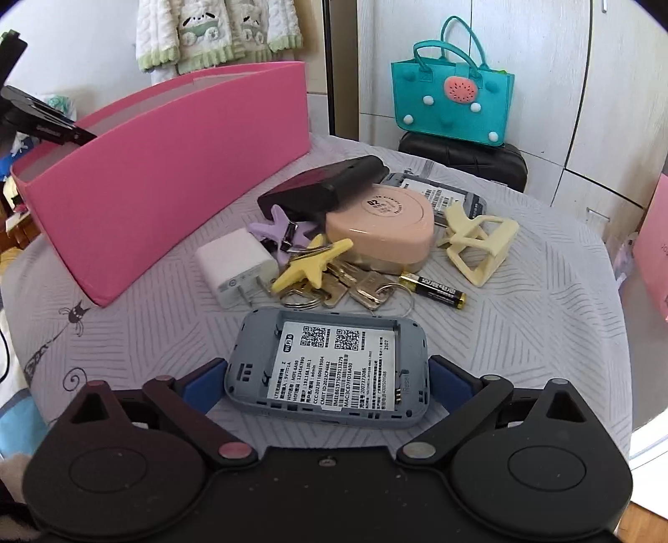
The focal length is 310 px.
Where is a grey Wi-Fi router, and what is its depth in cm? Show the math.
Location: (330, 374)
Opposite edges: (229, 360), (428, 375)
Size in pixels = sqrt((428 - 229)^2 + (375 - 360)^2) = 200 px
Actual size: about 8.4 cm
Distance = focal length * actual size / size in pixels = 310 * 8.4 / 200 = 13.0 cm
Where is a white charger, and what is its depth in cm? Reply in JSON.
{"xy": [236, 262], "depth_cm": 17.4}
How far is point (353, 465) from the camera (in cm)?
5.4
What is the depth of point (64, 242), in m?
0.13
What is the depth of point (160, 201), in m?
0.19
